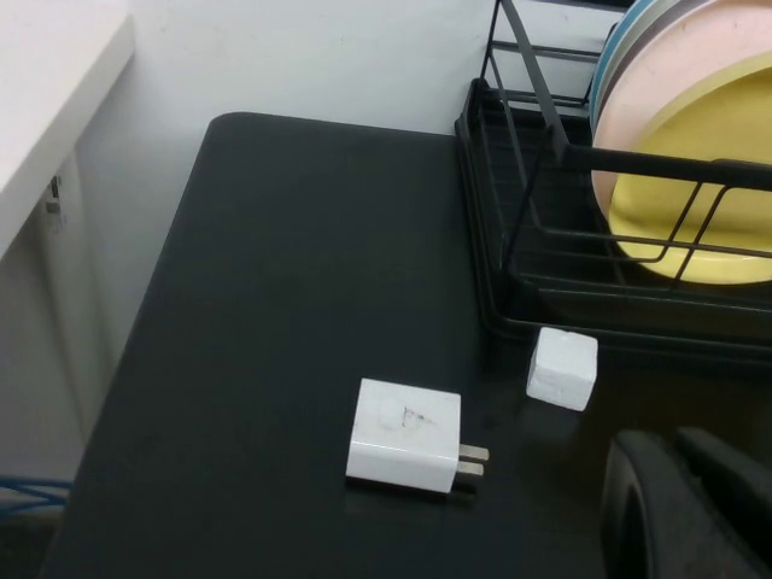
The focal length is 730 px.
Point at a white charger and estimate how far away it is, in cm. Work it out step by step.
Pixel: (404, 433)
Endpoints: (353, 426), (487, 449)
Apparent span = sqrt((487 - 353)**2 + (449 - 426)**2) = 136 px
Physical span ~ 7.0 cm
Depth = focal length * physical span / apparent span = 730 * 7.0 / 136 = 37.6 cm
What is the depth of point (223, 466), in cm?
36.7
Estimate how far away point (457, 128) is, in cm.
69.1
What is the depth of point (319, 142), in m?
0.647
